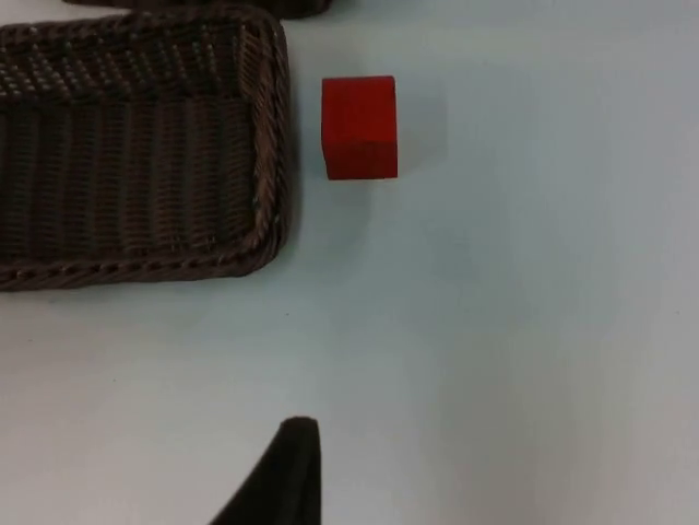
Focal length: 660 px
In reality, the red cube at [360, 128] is 46 mm wide.
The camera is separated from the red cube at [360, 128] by 413 mm.
